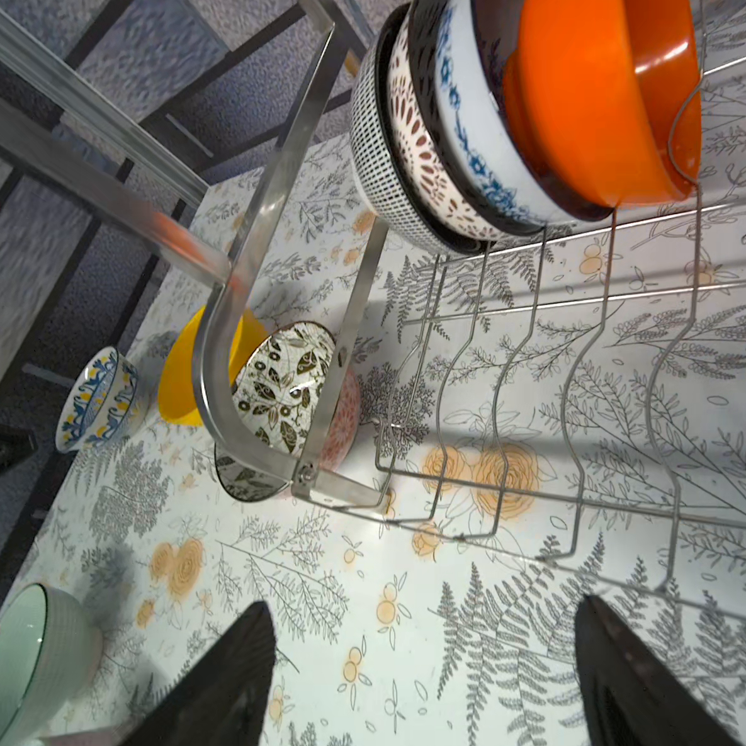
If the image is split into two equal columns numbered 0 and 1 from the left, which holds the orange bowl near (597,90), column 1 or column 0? column 1
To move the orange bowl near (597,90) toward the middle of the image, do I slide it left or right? left
